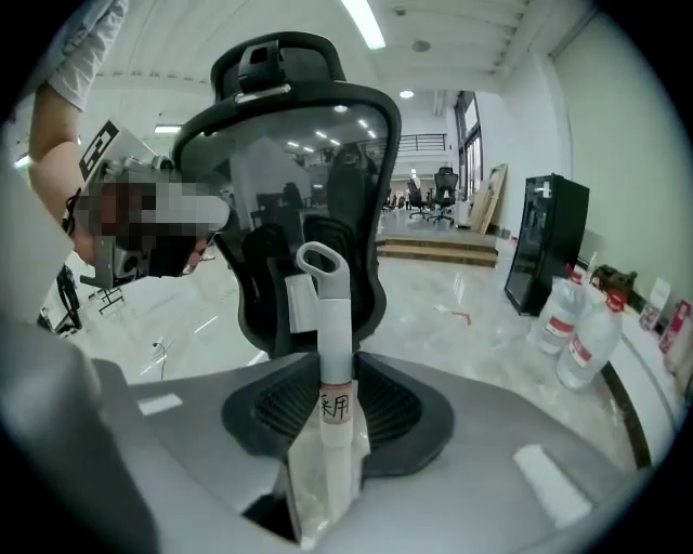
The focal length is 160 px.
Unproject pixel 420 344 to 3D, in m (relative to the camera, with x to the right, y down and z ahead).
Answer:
(0.468, 0.424, 0.897)

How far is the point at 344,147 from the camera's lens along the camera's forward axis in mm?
309

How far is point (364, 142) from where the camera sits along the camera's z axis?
304 millimetres

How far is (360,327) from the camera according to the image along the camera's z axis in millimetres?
488

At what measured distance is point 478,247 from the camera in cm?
197.2

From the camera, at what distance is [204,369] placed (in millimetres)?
781

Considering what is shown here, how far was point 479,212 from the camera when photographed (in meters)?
2.324

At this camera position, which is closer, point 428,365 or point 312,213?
point 312,213

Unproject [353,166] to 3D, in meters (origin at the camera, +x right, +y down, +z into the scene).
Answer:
(0.023, -0.252, 0.336)

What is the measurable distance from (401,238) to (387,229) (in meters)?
0.583

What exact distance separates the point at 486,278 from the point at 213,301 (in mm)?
3066

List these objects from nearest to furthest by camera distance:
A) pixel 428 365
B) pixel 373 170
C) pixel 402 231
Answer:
pixel 373 170
pixel 428 365
pixel 402 231

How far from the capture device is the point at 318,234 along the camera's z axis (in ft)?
1.366

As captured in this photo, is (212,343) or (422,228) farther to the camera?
(422,228)

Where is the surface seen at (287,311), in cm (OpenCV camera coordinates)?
(-14.5, 9.4, 40.6)

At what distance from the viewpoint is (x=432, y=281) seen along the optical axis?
156.5cm

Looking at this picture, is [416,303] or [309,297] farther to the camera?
[416,303]

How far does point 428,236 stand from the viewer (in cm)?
236.3

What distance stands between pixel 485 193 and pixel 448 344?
9.619ft

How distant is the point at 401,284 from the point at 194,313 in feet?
7.169

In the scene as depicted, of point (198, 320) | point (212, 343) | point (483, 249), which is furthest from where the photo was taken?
point (483, 249)

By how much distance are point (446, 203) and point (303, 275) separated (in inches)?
149.81

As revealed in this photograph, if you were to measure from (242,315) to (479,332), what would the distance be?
1334mm
